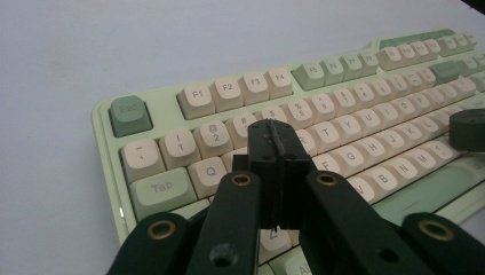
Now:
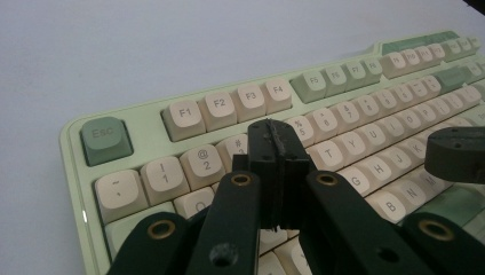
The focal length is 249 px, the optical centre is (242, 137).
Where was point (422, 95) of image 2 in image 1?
[417, 85]
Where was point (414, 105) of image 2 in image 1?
[409, 94]
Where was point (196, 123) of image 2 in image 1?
[207, 103]
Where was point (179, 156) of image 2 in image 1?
[192, 131]
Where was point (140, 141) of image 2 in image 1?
[158, 119]
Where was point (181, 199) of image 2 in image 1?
[194, 165]
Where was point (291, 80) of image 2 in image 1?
[292, 71]
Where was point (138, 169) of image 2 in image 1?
[157, 140]
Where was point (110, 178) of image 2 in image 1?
[134, 144]
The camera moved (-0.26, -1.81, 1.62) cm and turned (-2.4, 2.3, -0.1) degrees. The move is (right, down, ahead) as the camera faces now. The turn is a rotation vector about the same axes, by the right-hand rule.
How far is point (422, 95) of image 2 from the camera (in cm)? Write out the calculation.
Match in image 1: (417, 85)
Lens distortion: small
With the camera's turn undone = (417, 85) rotated by (2.4, -2.3, 0.1) degrees = (404, 76)
Disparity in y = 76 - 95 = -19 px
Pixels from centre = 76 - 137 = -61 px
Depth = (focal length * move down - pixels from centre * move ahead) / disparity = (249 * (-1.81) - (-61) * 1.62) / (-19) = (-450.69 - (-98.82)) / (-19) = -351.87 / (-19) = 18.5 cm
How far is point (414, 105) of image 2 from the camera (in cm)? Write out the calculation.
Match in image 1: (409, 94)
Lens distortion: small
With the camera's turn undone = (409, 94) rotated by (2.4, -2.3, 0.1) degrees = (396, 85)
Disparity in y = 85 - 105 = -20 px
Pixels from centre = 85 - 137 = -52 px
Depth = (focal length * move down - pixels from centre * move ahead) / disparity = (249 * (-1.81) - (-52) * 1.62) / (-20) = (-450.69 - (-84.24)) / (-20) = -366.45 / (-20) = 18.3 cm
